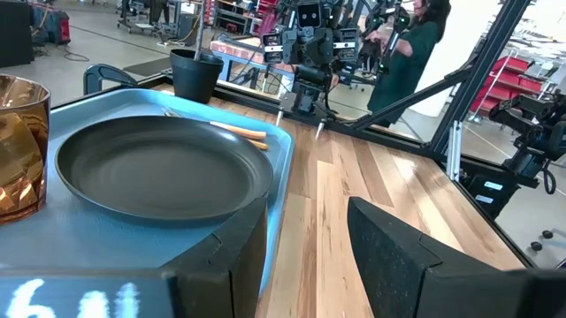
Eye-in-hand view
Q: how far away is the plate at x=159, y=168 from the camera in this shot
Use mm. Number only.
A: 392
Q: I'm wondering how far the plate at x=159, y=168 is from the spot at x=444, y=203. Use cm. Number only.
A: 49.6
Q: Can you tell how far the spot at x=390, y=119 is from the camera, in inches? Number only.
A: 30.0
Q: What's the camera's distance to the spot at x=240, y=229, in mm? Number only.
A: 77
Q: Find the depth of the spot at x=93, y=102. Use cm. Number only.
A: 48.0
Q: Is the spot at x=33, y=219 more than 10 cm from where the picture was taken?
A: Yes.
